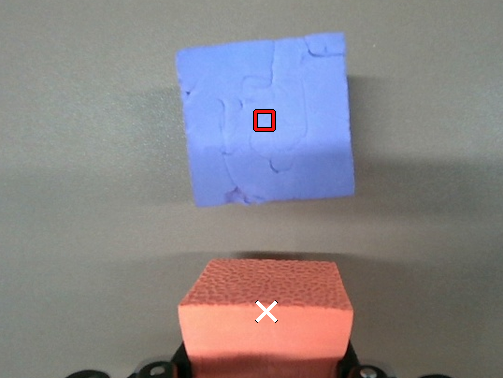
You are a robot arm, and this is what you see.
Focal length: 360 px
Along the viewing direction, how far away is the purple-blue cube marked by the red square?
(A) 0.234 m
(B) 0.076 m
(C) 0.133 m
C
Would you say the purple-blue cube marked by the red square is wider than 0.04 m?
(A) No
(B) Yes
B
